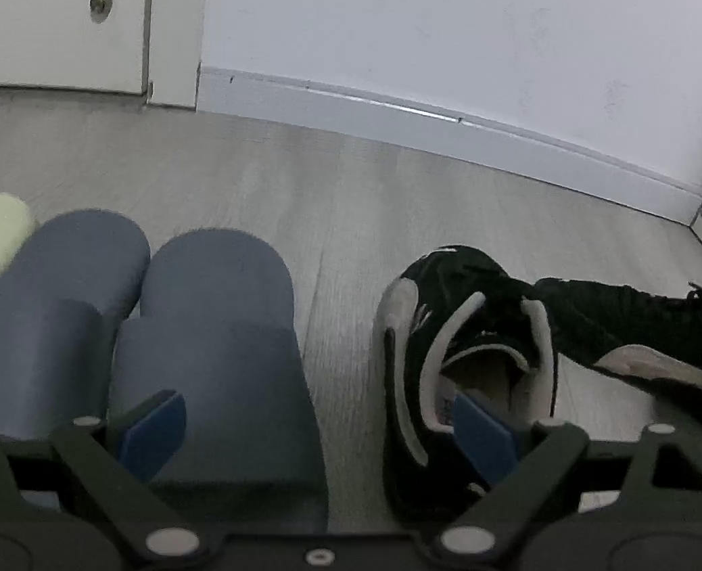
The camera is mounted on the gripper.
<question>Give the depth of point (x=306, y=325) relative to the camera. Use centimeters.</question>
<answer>Approx. 35.1cm</answer>
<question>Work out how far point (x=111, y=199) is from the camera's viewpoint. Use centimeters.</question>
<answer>Approx. 41.7cm</answer>
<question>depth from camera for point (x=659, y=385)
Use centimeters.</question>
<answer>Approx. 36.4cm</answer>
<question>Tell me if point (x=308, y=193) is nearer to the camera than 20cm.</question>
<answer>No</answer>
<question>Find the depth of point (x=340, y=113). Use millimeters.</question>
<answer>Approx. 577mm</answer>
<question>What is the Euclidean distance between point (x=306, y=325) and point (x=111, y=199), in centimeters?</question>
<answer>Approx. 22.3cm</answer>
